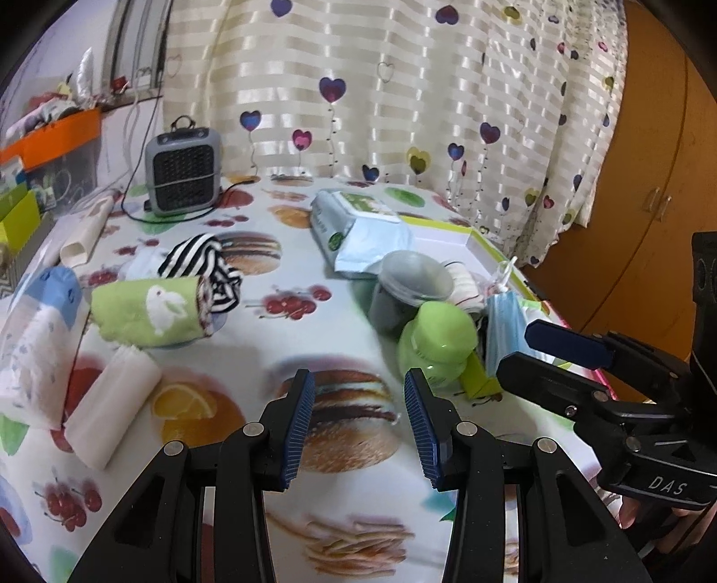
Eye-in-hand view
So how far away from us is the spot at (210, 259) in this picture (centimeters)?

20.3 cm.

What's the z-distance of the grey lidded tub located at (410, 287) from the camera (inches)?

9.0 in.

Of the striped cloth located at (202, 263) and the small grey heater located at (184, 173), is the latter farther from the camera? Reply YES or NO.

YES.

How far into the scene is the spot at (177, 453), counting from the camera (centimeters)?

6.0 cm.

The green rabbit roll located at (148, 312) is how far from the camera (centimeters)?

17.0 cm.

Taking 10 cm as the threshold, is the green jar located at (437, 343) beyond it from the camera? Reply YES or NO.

YES.

